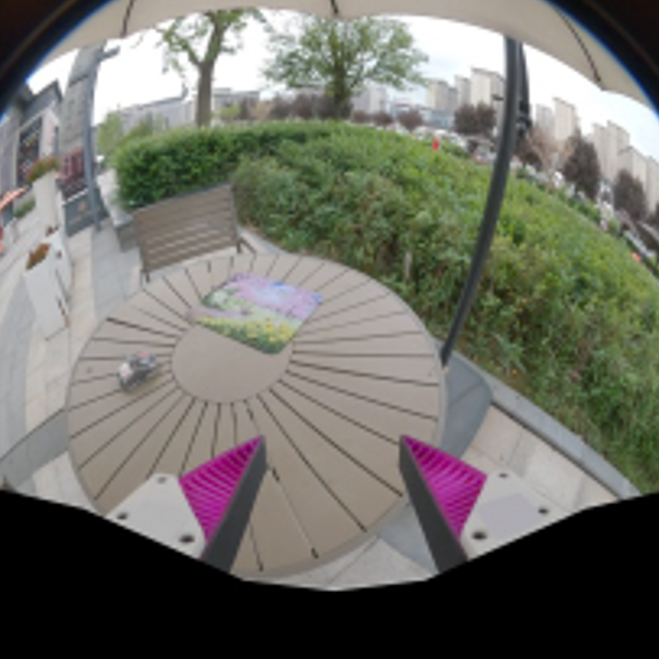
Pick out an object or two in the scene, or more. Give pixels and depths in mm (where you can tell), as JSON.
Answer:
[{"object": "dark parasol pole", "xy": [501, 167], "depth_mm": 638}, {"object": "small dark mouse", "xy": [137, 374], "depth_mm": 450}, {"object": "slatted chair", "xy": [189, 222], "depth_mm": 1126}, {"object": "thick green hedge", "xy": [459, 215]}, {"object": "round wooden slatted table", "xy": [297, 410], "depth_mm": 452}]

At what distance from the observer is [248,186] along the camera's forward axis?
2664 mm

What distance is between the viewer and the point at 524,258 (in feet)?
4.294

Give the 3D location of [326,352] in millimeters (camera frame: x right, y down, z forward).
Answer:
(-6, 44, 553)

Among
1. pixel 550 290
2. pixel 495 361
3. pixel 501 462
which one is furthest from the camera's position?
pixel 495 361

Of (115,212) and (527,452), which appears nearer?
(527,452)

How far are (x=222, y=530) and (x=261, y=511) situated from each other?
0.310 m

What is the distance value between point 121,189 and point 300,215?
95.99 inches

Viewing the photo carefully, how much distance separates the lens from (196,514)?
0.252 feet

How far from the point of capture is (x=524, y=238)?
4.600 feet

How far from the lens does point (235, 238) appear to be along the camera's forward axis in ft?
4.133

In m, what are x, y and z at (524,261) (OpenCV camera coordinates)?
(1.113, -0.396, 1.311)

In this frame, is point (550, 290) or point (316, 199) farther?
point (316, 199)

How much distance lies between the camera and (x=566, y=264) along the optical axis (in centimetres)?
115.1

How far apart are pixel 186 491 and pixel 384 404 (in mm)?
408

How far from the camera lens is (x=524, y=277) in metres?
1.326

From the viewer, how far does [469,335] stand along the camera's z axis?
1614 millimetres

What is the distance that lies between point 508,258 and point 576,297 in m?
0.502
